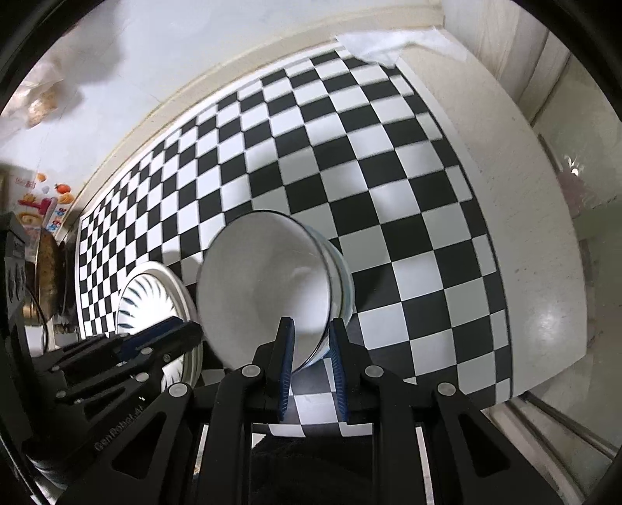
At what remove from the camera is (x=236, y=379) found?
0.070 meters

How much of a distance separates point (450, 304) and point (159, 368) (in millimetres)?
230

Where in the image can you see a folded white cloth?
(381, 43)

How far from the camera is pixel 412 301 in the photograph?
8.15 inches

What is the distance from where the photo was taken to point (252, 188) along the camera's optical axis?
10.76 inches

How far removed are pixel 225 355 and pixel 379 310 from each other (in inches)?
5.51

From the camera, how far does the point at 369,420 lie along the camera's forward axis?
0.064 metres

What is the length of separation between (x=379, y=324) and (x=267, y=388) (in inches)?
6.45

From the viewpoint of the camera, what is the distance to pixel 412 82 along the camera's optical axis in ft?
0.728

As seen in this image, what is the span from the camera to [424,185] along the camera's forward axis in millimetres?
212

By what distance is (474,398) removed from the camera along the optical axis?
0.173 meters

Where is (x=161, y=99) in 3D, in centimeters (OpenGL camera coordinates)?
(-28.4, 31.4, -30.6)

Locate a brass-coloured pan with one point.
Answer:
(47,272)

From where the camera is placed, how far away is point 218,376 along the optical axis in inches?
10.36

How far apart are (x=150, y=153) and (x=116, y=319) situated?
0.322 m

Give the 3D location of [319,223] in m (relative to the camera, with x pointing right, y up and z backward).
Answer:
(0.008, 0.042, -0.243)

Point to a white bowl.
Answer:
(264, 284)

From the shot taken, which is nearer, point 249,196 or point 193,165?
point 249,196

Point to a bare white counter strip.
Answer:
(525, 233)

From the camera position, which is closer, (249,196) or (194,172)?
(249,196)

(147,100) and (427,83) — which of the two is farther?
(147,100)
